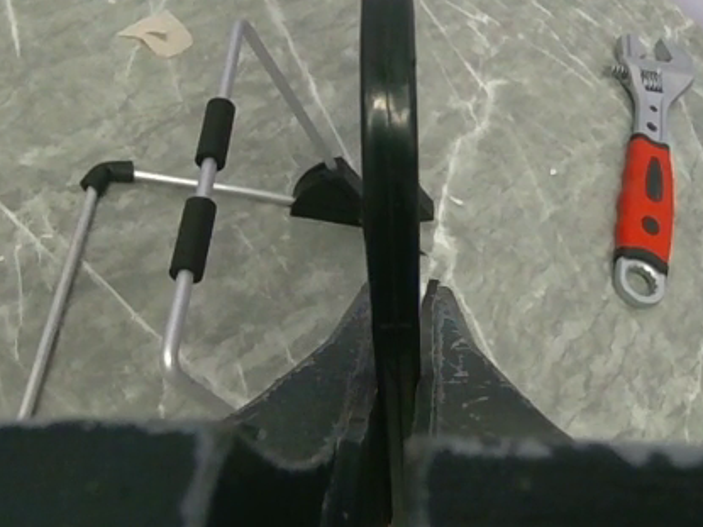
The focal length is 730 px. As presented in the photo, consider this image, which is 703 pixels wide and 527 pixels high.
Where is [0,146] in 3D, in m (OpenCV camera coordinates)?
(-0.166, -0.057, 0.369)

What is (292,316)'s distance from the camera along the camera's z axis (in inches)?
14.11

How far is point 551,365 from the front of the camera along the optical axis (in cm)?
37.8

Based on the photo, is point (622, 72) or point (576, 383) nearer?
point (576, 383)

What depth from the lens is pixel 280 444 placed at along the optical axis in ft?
0.239

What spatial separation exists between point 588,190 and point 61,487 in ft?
1.484

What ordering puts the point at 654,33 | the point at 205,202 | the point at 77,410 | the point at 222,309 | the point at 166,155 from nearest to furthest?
1. the point at 205,202
2. the point at 77,410
3. the point at 222,309
4. the point at 166,155
5. the point at 654,33

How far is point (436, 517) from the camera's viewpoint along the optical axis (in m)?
0.032

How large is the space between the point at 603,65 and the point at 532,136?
11.4cm

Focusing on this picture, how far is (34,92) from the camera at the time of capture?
1.277 ft

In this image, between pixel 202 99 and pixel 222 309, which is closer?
pixel 222 309

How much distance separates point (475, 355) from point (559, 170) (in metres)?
0.378

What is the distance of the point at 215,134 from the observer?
254mm

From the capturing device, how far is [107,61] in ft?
1.350

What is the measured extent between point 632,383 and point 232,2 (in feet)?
1.085

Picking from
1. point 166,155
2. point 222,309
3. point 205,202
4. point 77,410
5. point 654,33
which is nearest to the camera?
point 205,202

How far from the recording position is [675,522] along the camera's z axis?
3.1 cm

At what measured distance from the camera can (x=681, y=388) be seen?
390mm

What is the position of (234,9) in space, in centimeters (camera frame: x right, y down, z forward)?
(-7.2, -15.8, 45.7)

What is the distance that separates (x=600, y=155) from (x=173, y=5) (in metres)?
0.287

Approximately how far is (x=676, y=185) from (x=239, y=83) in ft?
0.969

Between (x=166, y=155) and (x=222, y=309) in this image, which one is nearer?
(x=222, y=309)

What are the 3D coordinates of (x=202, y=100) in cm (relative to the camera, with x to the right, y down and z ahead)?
(-8.1, -9.1, 41.4)
